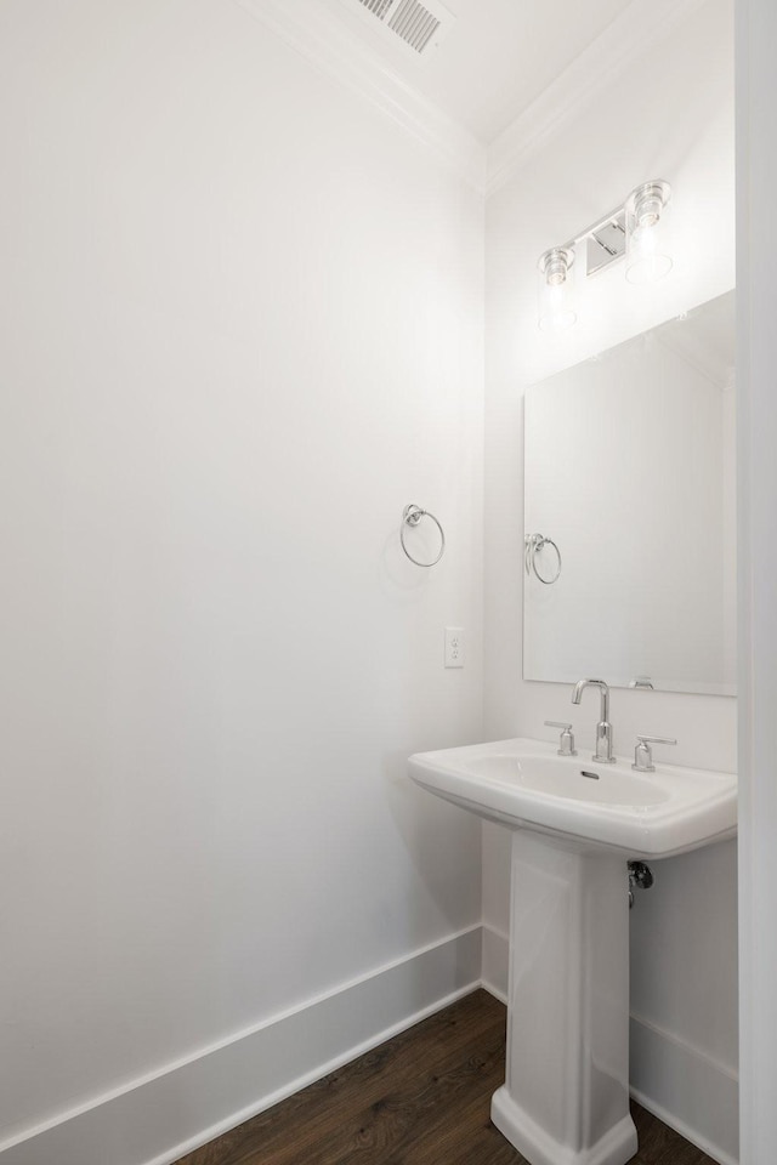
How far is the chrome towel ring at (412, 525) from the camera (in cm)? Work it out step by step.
Edges: (421, 506), (421, 569)
Actual size ~ 18.3 cm
Size in the image = 569 - 506 = 63 px
Focal length ~ 580 px
Distance from the camera = focal length * actual size / size in the image = 580 * 18.3 / 63 = 168.5 cm
